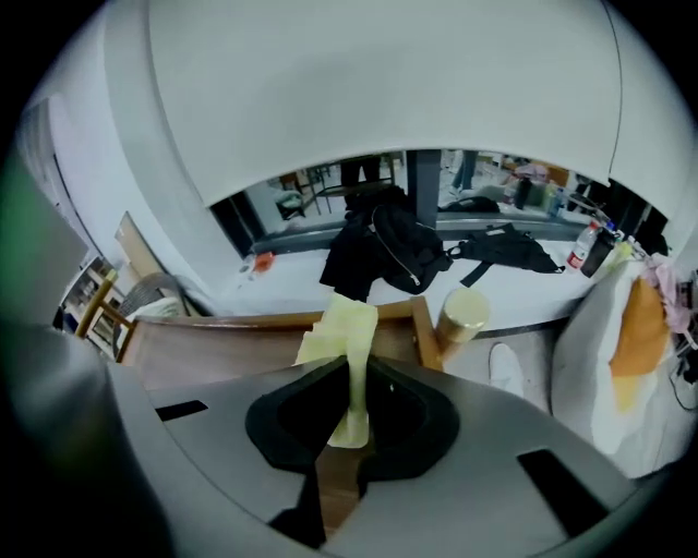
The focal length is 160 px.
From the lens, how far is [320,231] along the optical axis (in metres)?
0.801

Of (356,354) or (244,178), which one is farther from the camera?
(244,178)

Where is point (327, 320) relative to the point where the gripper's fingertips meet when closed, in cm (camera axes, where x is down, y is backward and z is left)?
(-1.9, -2.2, 1.7)

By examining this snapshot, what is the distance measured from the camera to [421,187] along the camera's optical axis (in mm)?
478

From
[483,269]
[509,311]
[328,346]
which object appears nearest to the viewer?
[328,346]

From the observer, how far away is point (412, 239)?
53.0 centimetres

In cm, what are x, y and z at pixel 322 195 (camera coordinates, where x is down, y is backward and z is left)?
(-74.6, -137.3, 31.3)

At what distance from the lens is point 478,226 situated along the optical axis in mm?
599

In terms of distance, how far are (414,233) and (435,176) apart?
0.198 meters

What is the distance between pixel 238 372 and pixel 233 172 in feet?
2.155

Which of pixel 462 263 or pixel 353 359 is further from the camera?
pixel 462 263

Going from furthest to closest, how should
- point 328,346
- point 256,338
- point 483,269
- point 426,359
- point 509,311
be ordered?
point 483,269 → point 509,311 → point 256,338 → point 328,346 → point 426,359

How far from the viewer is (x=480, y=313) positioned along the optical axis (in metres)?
0.072

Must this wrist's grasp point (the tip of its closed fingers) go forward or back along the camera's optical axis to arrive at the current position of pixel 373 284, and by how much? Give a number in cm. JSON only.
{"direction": "forward", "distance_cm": 43.5}

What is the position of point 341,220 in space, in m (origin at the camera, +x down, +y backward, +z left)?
(-0.327, -0.899, 0.087)

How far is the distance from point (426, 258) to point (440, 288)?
10.7cm

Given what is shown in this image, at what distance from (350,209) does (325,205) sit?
2.807 ft

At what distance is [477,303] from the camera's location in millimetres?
75

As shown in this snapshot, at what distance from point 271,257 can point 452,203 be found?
3.210 feet

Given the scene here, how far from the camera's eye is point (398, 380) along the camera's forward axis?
0.244 feet

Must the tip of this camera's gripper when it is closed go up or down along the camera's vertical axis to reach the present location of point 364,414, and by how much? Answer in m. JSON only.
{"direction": "down", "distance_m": 0.041}

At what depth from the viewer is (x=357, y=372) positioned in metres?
0.099

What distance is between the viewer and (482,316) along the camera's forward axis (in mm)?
70

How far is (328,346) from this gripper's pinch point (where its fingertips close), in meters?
0.019

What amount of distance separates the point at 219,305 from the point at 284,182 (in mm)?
3222

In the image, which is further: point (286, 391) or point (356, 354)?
point (356, 354)

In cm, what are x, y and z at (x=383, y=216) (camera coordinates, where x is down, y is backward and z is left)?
(-21.2, -53.8, -8.8)
